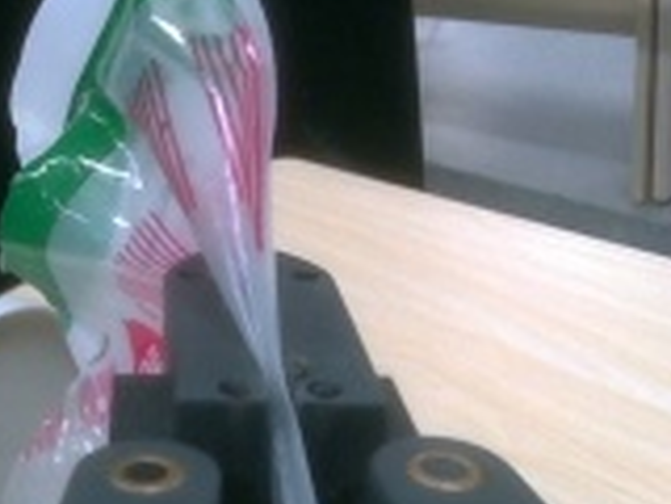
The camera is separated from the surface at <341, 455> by 3.2 inches.
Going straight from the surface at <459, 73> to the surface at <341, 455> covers 105.7 inches.
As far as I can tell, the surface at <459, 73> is 106.1 inches from the camera.
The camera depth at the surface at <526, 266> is 21.9 inches.
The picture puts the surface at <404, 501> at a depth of 2.7 inches.
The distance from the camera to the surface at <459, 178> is 85.0 inches.
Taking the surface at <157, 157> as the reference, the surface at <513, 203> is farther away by 74.7 inches.
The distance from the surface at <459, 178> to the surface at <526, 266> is 63.7 inches.
